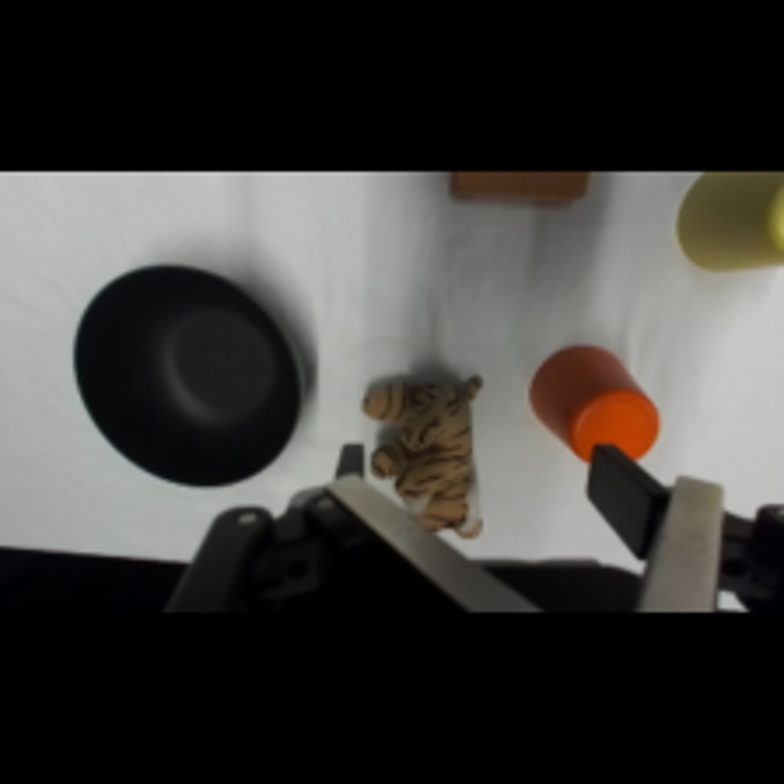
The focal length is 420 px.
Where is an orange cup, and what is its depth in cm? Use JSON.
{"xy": [593, 404], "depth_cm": 27.2}
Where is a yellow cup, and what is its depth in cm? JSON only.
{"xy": [736, 218], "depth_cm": 25.5}
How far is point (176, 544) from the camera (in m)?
0.45
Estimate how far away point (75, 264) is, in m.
0.36
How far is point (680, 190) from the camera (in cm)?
30.1
